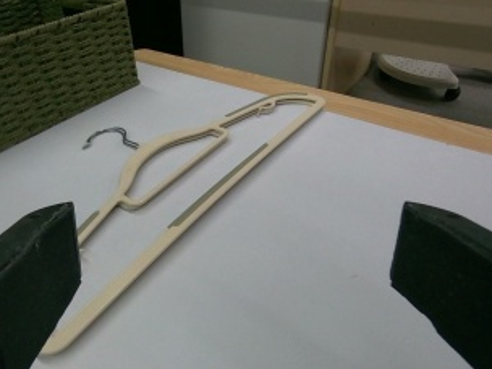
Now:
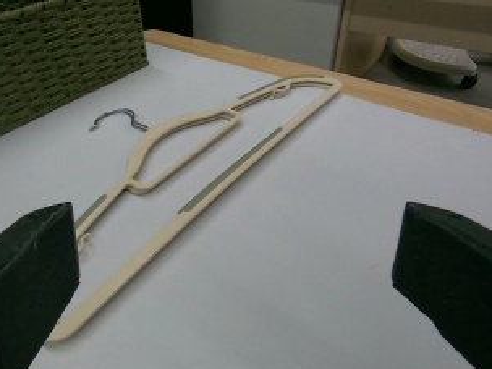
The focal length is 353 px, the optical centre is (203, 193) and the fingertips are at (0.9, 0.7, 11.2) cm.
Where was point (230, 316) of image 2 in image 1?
[222, 324]
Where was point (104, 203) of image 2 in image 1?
[96, 219]
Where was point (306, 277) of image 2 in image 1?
[294, 286]
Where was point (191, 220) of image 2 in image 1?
[181, 234]
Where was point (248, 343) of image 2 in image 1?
[240, 349]
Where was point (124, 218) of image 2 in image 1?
[117, 234]
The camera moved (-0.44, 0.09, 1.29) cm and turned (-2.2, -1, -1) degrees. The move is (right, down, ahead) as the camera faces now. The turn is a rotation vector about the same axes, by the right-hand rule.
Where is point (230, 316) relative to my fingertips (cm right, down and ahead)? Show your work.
Match in image 1: (222, 324)
Lens distortion: small
Without the rotation = (222, 324) rotated by (2.2, 1, 1) degrees = (226, 309)
Parallax in y = 309 - 316 = -7 px, too small to triangulate
Estimated depth ~ 22.9 cm
Right of the camera = (x - centre x) * depth / focal length = (230 - 203) * 22.9 / 353 = 1.8 cm
Down from the camera = (y - centre y) * depth / focal length = (316 - 193) * 22.9 / 353 = 8.0 cm
Offset = (right, down, depth) - fingertips = (1.8, 8.0, 22.9) - (0.9, 0.7, 11.2) = (0.9, 7.3, 11.7) cm
Would the fingertips close on that exact spot? no
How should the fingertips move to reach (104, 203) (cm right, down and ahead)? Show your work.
Match in image 1: (96, 219)
Lens distortion: small
Without the rotation = (96, 219) rotated by (2.2, 1, 1) degrees = (103, 204)
Parallax in x = 103 - 104 = -1 px, too small to triangulate
Estimated depth ~ 31.2 cm
Right of the camera = (x - centre x) * depth / focal length = (104 - 203) * 31.2 / 353 = -8.8 cm
Down from the camera = (y - centre y) * depth / focal length = (203 - 193) * 31.2 / 353 = 0.9 cm
Offset = (right, down, depth) - fingertips = (-8.8, 0.9, 31.2) - (0.9, 0.7, 11.2) = (-9.7, 0.2, 20.0) cm
Would the fingertips close on that exact spot? no
